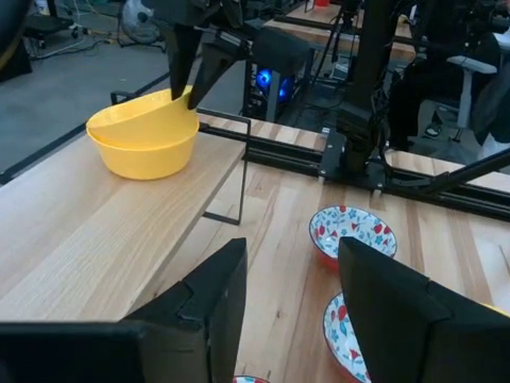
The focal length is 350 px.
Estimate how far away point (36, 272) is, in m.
0.27
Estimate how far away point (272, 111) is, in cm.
247.2
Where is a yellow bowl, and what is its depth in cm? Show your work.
Pixel: (148, 122)
Edges: (92, 134), (195, 111)
Span in pixels = √((195 − 92)² + (134 − 111)²) = 106 px
True span ≈ 10.7 cm
Depth = focal length × true span / span in pixels = 350 × 10.7 / 106 = 35.3 cm
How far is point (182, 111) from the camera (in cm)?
35.7
